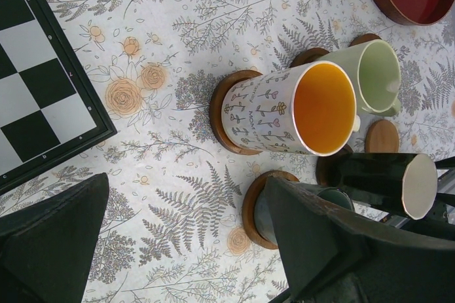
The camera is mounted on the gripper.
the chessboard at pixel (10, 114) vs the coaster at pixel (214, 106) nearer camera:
the chessboard
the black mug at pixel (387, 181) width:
7.5 centimeters
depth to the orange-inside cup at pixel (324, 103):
29.4 centimeters
